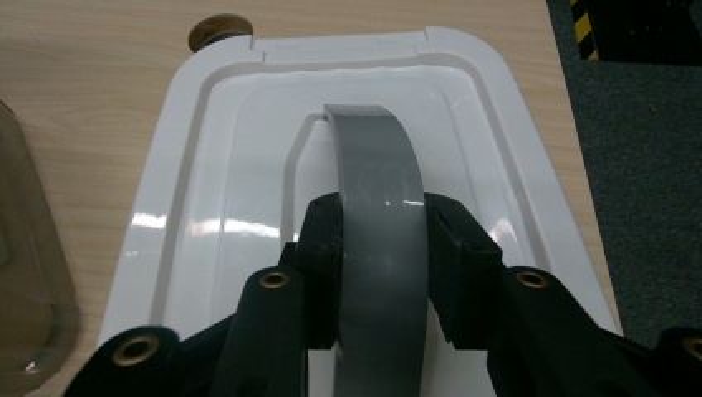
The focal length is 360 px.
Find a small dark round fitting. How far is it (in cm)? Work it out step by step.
Pixel: (217, 30)
Edge pixels: (187, 39), (247, 20)
Span in pixels = √((247 − 187)² + (39 − 20)²) = 63 px
True span ≈ 4.8 cm
Distance = focal length × true span / span in pixels = 360 × 4.8 / 63 = 27.4 cm
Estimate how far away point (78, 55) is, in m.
0.269
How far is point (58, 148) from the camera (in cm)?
23.1
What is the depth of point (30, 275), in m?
0.193
